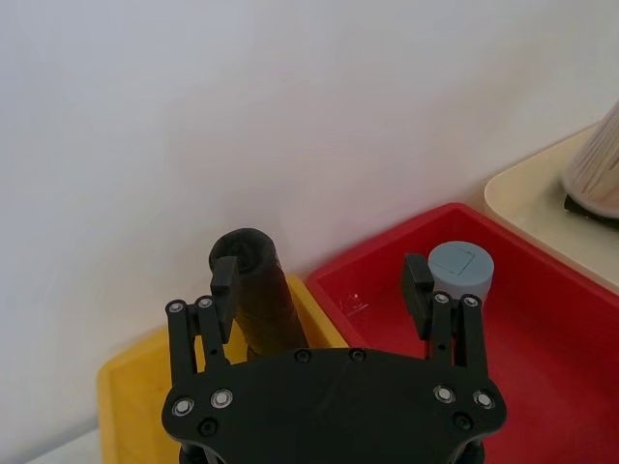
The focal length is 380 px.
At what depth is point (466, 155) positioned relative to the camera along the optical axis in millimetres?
379

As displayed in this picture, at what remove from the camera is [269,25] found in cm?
23.5

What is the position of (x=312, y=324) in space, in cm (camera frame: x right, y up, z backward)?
(0.3, -7.4, -30.8)

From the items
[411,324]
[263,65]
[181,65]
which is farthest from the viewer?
[411,324]

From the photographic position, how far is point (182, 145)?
0.25 metres

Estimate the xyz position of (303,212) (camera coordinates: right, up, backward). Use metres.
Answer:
(-0.004, 0.017, -0.315)

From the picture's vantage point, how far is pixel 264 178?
11.26 inches

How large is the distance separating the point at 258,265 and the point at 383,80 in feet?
0.58

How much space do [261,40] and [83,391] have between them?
31.3 centimetres

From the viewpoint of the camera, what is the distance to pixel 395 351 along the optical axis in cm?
34.3

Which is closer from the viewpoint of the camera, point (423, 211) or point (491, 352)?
point (491, 352)

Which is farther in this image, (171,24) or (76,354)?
(76,354)

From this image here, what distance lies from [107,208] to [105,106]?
66mm

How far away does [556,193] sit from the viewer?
465 millimetres

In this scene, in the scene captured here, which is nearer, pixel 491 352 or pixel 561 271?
pixel 561 271

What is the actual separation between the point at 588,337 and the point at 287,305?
237mm

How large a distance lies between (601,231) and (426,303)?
0.40 metres

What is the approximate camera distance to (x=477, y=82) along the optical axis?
0.34m

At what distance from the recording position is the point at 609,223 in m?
0.42

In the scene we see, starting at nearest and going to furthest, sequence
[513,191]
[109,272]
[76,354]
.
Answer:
[109,272]
[76,354]
[513,191]

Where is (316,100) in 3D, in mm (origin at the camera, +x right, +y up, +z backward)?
(6, 96, -275)

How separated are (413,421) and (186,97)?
216 millimetres

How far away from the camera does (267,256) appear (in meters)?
0.23
